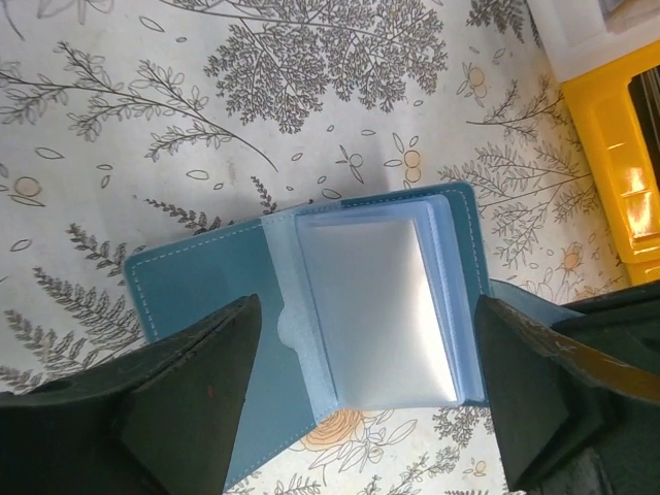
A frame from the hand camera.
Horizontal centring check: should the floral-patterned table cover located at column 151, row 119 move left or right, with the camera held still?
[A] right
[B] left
A
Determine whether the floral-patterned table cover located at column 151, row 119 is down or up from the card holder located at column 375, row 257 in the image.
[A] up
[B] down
A
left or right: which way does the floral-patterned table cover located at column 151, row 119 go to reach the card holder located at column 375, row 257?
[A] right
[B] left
A
